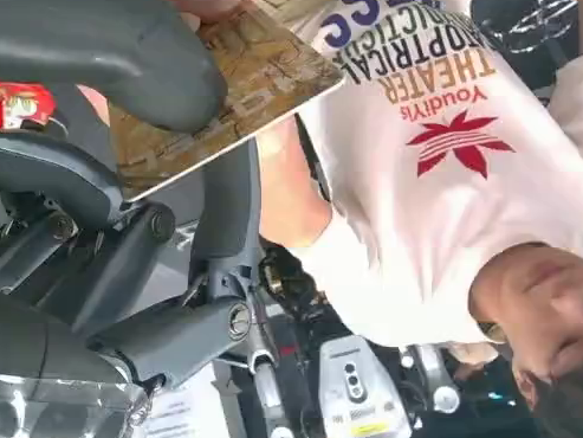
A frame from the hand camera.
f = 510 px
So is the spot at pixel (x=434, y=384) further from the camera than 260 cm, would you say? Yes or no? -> no
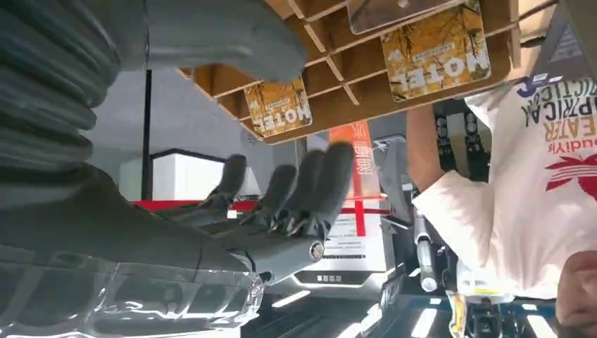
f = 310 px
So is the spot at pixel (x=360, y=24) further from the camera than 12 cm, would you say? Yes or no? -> yes
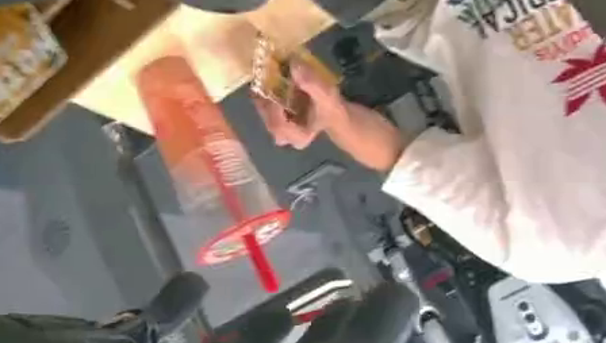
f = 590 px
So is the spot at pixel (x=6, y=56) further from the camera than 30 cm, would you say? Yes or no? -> no
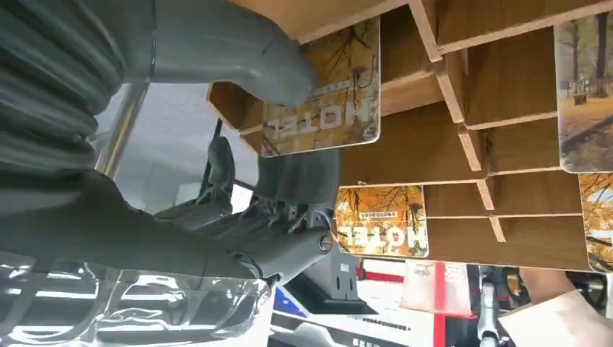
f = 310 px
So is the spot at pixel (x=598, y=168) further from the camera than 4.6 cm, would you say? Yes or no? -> yes
